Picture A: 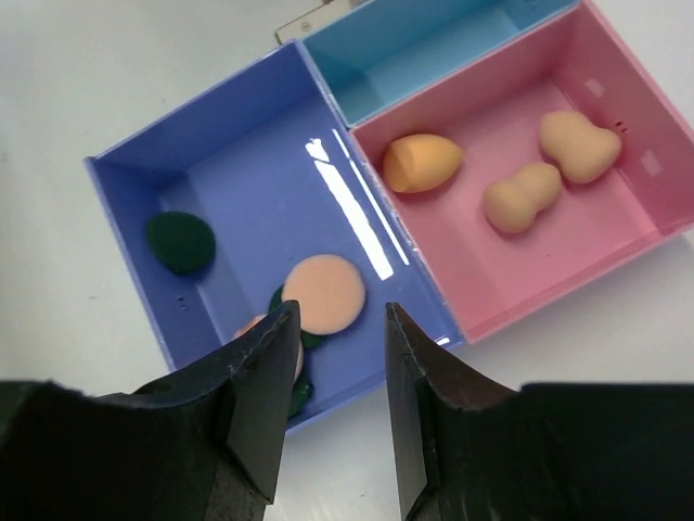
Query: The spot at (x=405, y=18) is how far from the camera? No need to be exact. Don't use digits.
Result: Thirty-one centimetres.
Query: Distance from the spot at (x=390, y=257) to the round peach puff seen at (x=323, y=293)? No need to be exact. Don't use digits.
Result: Six centimetres.
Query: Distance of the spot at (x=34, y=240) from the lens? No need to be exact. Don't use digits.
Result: Thirty-seven centimetres.
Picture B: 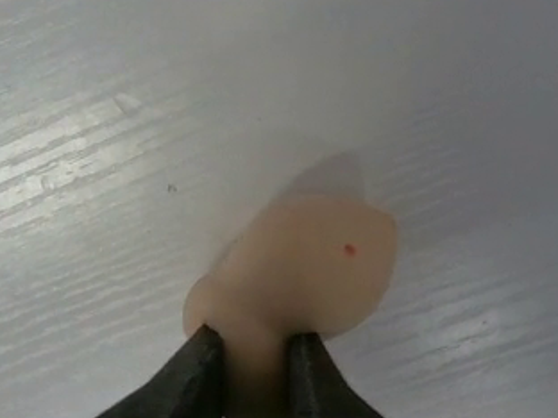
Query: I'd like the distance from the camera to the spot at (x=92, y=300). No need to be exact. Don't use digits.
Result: Seventeen centimetres.
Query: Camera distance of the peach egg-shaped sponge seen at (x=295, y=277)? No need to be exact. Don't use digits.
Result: Fourteen centimetres.
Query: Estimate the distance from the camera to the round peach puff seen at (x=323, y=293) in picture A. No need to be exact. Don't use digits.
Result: Thirty centimetres.
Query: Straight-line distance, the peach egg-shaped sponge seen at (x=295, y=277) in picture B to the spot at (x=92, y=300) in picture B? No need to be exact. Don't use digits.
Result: Five centimetres.
